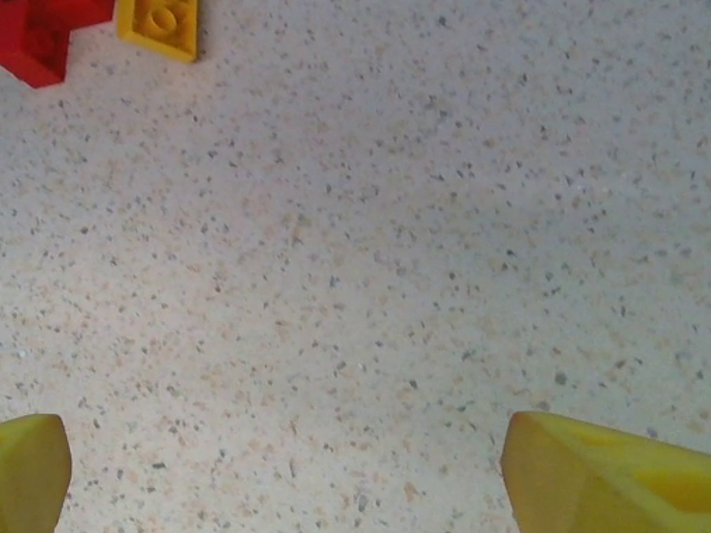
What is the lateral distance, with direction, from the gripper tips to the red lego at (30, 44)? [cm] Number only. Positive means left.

12.3

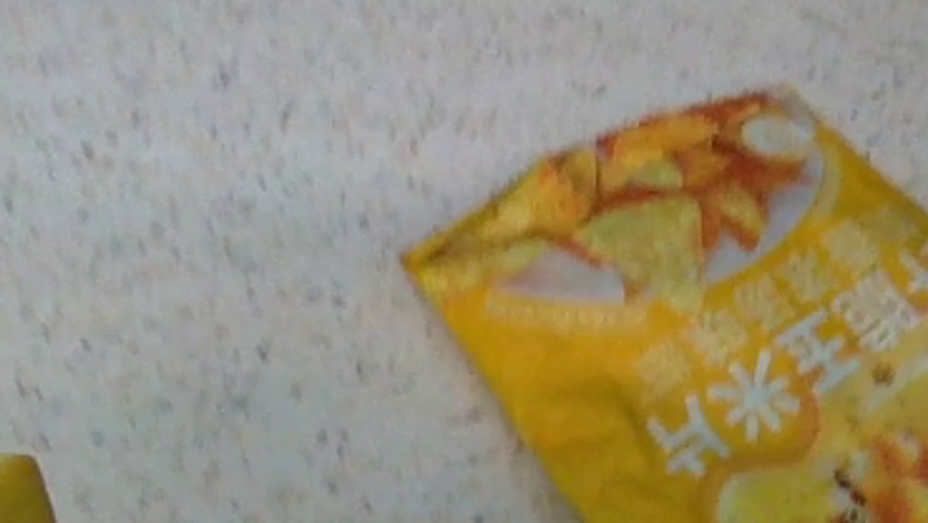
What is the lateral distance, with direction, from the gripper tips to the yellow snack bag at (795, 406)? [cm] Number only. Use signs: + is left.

-5.8

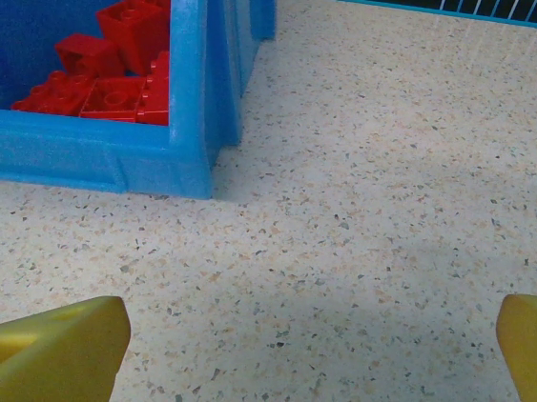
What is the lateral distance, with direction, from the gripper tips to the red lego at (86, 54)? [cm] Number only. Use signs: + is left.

14.4

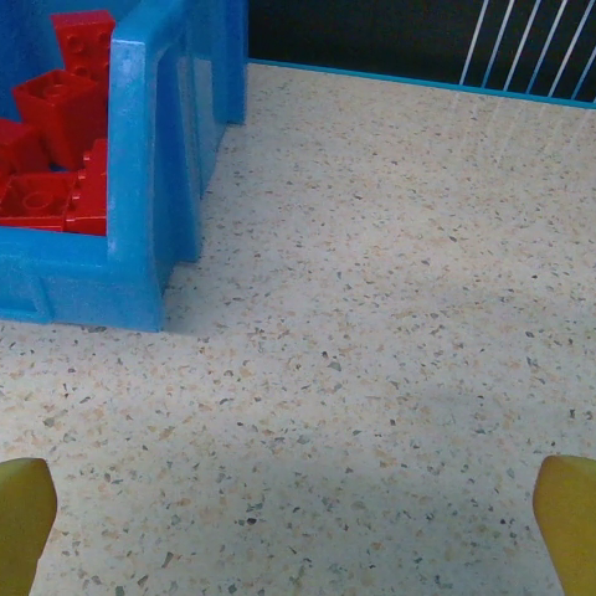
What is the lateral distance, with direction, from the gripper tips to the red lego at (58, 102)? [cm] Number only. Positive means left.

11.7

